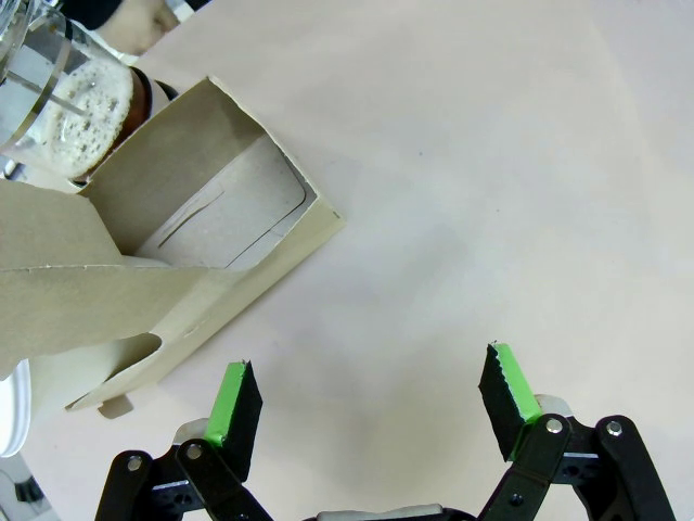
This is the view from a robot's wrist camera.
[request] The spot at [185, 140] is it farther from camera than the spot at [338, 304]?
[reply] No
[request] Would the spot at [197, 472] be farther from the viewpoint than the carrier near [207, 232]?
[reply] No
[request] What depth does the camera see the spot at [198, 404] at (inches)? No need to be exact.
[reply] 10
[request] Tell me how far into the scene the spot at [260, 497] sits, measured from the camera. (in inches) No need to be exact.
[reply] 10
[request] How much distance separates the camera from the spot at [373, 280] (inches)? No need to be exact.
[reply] 9
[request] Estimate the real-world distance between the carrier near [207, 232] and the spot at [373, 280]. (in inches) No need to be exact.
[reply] 5
